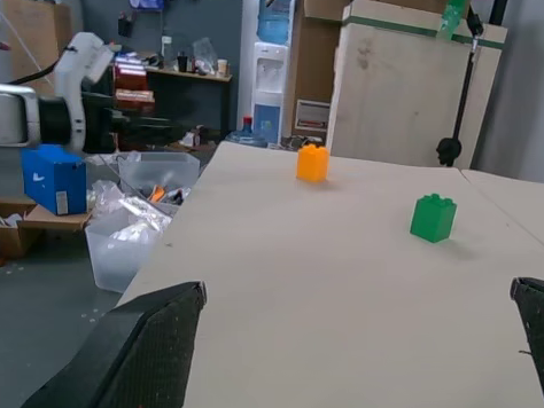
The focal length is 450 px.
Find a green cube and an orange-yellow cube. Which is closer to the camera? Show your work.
Green cube: at (433, 218), depth ~ 46.0 cm
Orange-yellow cube: at (313, 159), depth ~ 60.2 cm
Compare the depths: 46.0 < 60.2
Closer to the camera: green cube
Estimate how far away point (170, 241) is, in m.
0.384
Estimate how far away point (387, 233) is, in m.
0.470
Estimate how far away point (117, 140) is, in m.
0.483
